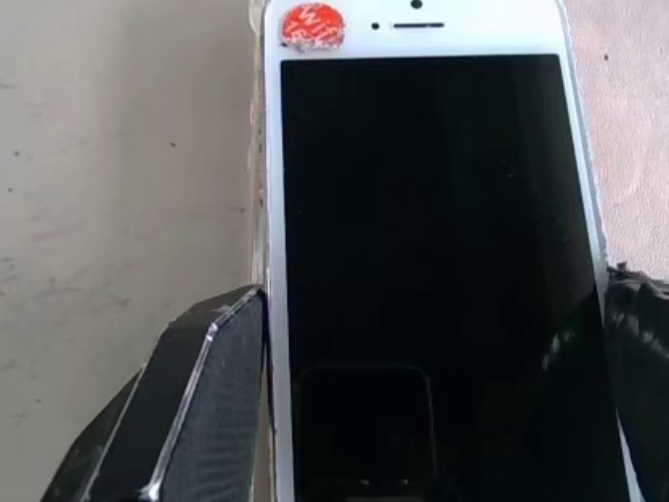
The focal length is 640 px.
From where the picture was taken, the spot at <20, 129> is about 0.122 m away.
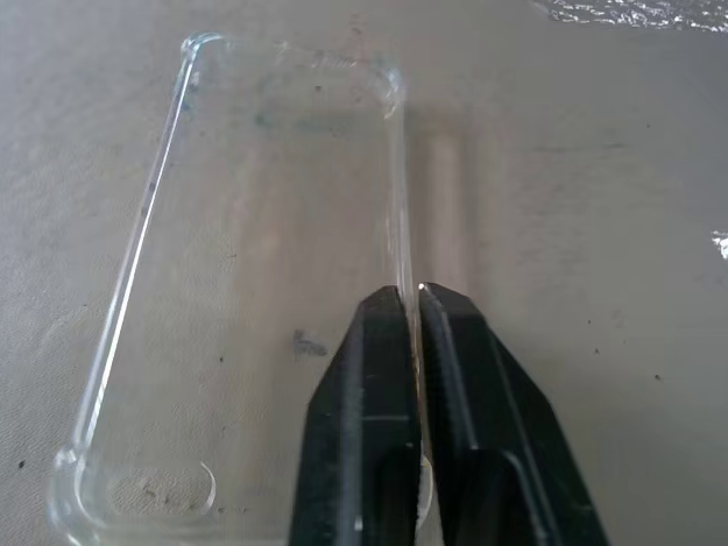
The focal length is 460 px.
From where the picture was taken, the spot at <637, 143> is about 0.141 m away.
